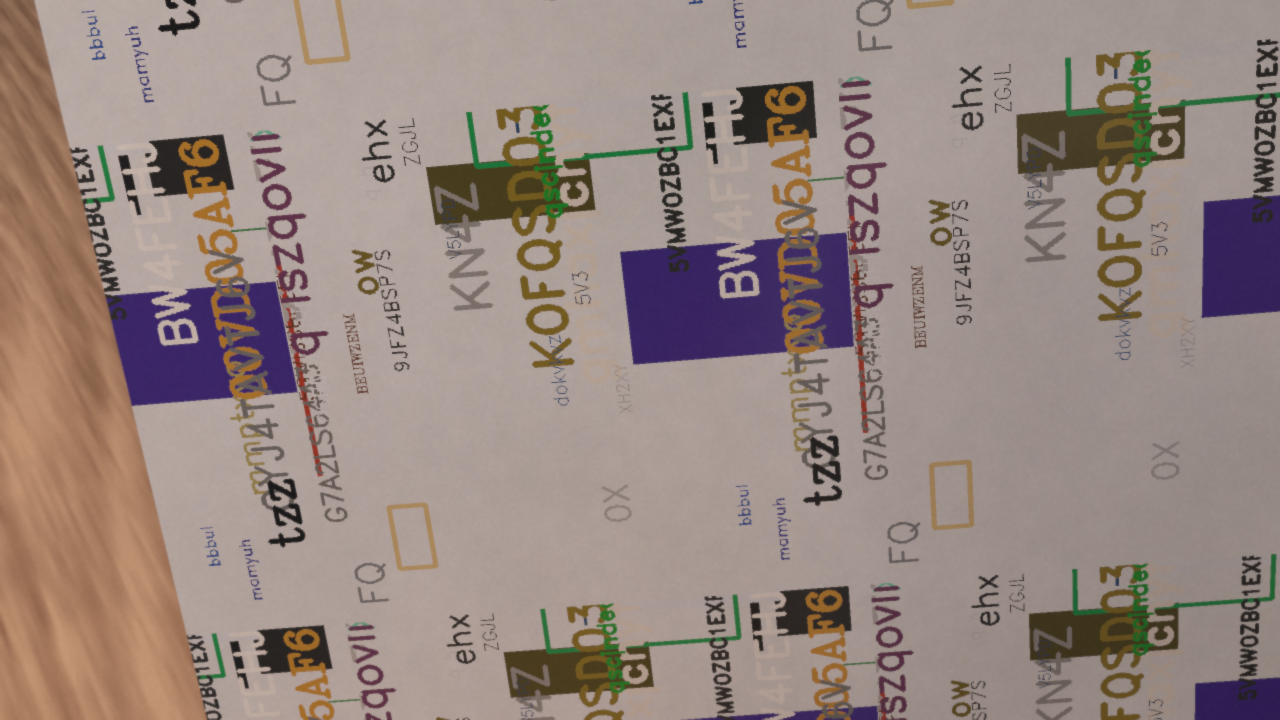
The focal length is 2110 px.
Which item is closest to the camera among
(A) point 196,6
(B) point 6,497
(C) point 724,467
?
(A) point 196,6

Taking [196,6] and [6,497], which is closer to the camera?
[196,6]

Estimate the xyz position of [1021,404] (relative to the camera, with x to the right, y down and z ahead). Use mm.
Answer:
(62, 7, 346)

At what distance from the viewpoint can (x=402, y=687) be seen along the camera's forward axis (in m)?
0.37

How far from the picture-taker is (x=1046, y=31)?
1.040 ft

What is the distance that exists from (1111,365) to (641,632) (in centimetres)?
9.3

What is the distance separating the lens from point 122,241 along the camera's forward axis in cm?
33.6

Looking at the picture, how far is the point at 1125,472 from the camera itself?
1.151ft

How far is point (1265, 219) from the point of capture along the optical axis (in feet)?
1.08

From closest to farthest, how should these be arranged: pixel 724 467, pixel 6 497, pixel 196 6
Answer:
pixel 196 6
pixel 724 467
pixel 6 497

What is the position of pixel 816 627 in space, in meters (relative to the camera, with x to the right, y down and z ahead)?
(0.031, 0.046, 0.366)

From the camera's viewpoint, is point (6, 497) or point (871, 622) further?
point (6, 497)

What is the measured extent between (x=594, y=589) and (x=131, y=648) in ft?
0.93

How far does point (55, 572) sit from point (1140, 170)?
42.4 cm

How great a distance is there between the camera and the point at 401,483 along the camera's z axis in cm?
35.5

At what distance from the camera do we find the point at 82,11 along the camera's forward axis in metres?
0.32

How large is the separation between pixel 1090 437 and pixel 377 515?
12.0 cm

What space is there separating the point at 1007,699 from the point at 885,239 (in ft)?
0.30

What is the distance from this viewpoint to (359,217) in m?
0.33

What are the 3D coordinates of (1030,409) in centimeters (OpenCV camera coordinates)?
(6.4, 0.8, 34.6)

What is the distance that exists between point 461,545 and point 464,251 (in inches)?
2.16

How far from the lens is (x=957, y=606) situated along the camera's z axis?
1.193ft
